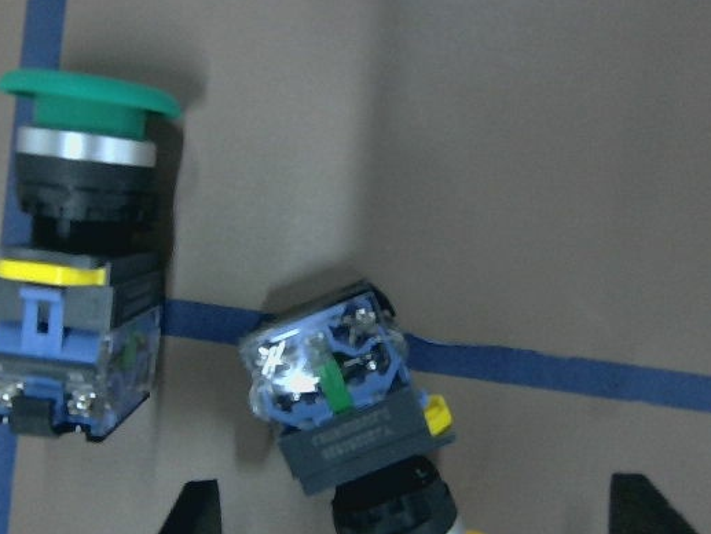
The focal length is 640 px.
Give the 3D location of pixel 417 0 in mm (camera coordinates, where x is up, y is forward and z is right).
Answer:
(67, 161, 16)

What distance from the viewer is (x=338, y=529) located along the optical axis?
0.148 metres

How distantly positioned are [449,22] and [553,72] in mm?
30

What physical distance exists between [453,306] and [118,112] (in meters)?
0.094

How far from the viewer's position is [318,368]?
5.58 inches

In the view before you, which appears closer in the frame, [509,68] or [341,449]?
[341,449]

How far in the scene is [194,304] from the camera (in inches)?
6.65

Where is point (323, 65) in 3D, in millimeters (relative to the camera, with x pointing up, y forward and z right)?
(51, 162, -8)

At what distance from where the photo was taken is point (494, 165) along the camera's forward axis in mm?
165

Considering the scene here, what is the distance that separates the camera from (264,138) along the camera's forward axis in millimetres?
164

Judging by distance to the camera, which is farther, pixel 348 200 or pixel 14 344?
pixel 348 200

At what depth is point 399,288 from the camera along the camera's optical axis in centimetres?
16.8

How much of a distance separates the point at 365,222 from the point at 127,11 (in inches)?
3.16

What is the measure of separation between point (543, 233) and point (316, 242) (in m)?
0.059

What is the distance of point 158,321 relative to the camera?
0.545ft

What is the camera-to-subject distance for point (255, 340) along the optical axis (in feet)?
0.465

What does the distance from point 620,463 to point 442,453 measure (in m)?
0.049

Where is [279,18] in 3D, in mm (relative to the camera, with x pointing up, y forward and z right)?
(63, 161, -19)

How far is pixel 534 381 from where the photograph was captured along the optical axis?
0.171 metres

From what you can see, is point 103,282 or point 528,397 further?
point 528,397

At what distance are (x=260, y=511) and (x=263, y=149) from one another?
0.097 m
